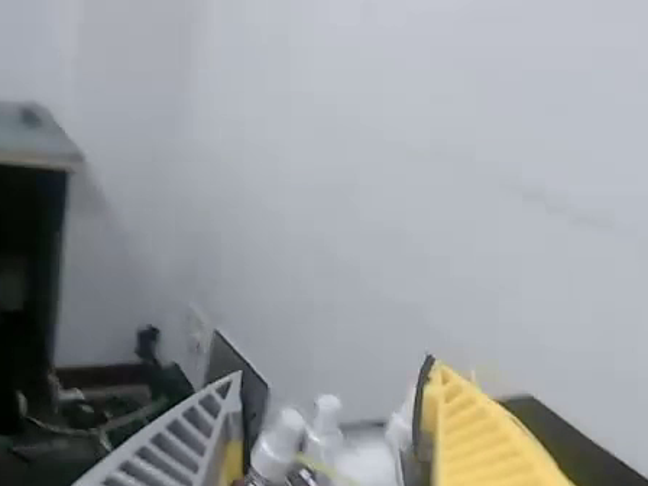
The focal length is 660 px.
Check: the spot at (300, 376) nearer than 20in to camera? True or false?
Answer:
false
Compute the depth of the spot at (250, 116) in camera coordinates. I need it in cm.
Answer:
113.9
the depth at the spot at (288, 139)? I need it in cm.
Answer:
104.3
